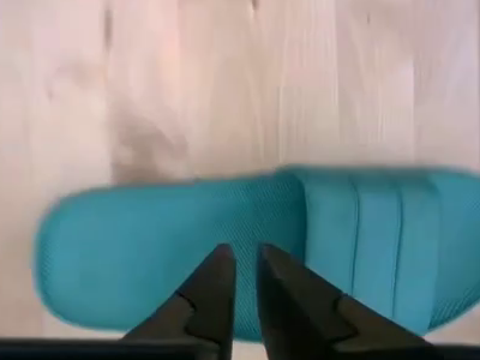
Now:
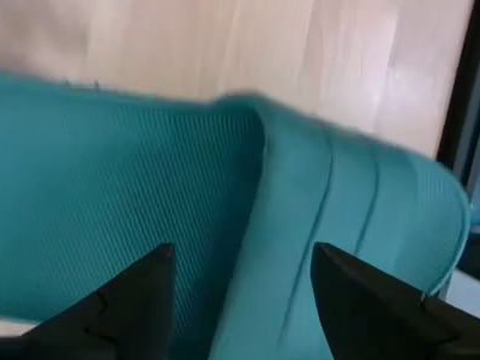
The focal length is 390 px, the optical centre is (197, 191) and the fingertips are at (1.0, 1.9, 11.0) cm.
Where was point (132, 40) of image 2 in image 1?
[214, 139]
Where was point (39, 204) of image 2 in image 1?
[176, 259]
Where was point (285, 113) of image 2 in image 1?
[316, 173]
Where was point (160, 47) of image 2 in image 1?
[233, 139]
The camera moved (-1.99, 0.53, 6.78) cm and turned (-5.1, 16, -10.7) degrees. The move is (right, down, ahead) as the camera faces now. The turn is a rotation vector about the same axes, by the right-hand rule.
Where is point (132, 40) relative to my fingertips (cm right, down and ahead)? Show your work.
Match in image 1: (214, 139)
Lens distortion: small
Corrected for the turn = (214, 139) rotated by (5.1, -16, 10.7) degrees = (117, 95)
Shift in y = 95 - 40 = 55 px
Pixels from centre = 95 - 191 = -96 px
Depth = (focal length * move down - pixels from centre * move ahead) / shift = (390 * 0.53 - (-96) * 6.78) / 55 = (206.7 - (-650.88)) / 55 = 857.58 / 55 = 15.6 cm
Right of the camera = (x - centre x) * depth / focal length = (132 - 197) * 15.6 / 390 = -2.6 cm
Down from the camera = (y - centre y) * depth / focal length = (40 - 191) * 15.6 / 390 = -6.0 cm
From the fingertips = (right, down, depth) - fingertips = (-2.6, -6.0, 15.6) - (1.0, 1.9, 11.0) = (-3.6, -7.9, 4.6) cm
Between the fingers? no
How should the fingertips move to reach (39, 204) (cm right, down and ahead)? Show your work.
Match in image 1: (176, 259)
Lens distortion: small
Corrected for the turn = (176, 259) rotated by (5.1, -16, 10.7) degrees = (54, 211)
Shift in x = 54 - 39 = 15 px
Pixels from centre = 54 - 197 = -143 px
Depth = (focal length * move right - pixels from centre * move ahead) / shift = (390 * (-1.99) - (-143) * 6.78) / 15 = (-776.1 - (-969.54)) / 15 = 193.44 / 15 = 12.9 cm
Right of the camera = (x - centre x) * depth / focal length = (39 - 197) * 12.9 / 390 = -5.2 cm
Down from the camera = (y - centre y) * depth / focal length = (204 - 191) * 12.9 / 390 = 0.4 cm
From the fingertips = (right, down, depth) - fingertips = (-5.2, 0.4, 12.9) - (1.0, 1.9, 11.0) = (-6.2, -1.5, 1.9) cm
Between the fingers? no
